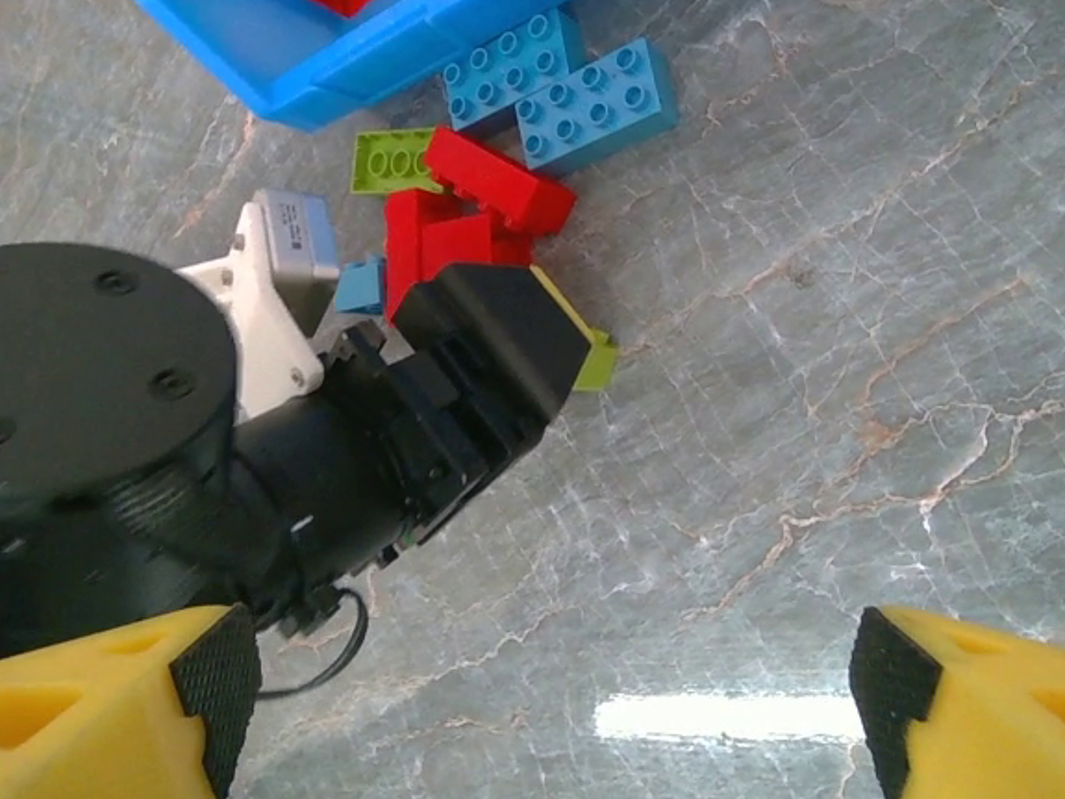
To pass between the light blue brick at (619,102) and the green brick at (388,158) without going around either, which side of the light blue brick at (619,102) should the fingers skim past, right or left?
left
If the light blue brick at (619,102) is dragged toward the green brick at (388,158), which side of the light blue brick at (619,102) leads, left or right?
left
